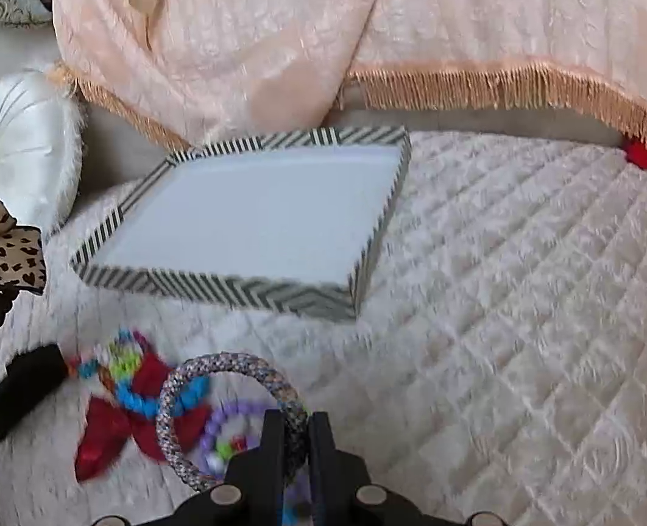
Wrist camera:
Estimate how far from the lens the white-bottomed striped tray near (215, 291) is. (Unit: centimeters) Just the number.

27.5

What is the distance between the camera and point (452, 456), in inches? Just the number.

6.6

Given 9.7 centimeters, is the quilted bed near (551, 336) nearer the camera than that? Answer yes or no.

no

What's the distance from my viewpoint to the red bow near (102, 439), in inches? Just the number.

7.8

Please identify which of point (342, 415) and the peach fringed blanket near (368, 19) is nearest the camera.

point (342, 415)

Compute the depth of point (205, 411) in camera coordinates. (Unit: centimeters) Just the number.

20.4

